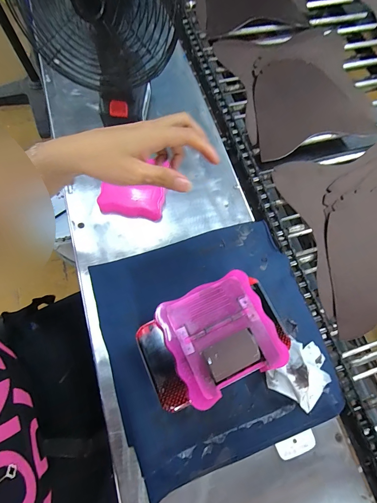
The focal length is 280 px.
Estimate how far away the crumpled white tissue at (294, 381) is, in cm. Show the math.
Edges: (312, 341), (278, 393)
Physical span: about 8.2 cm
Span in the image = sqrt((312 - 278)^2 + (393 - 341)^2) = 62 px
Distance from the camera = focal length * physical span / span in the image = 280 * 8.2 / 62 = 37.0 cm
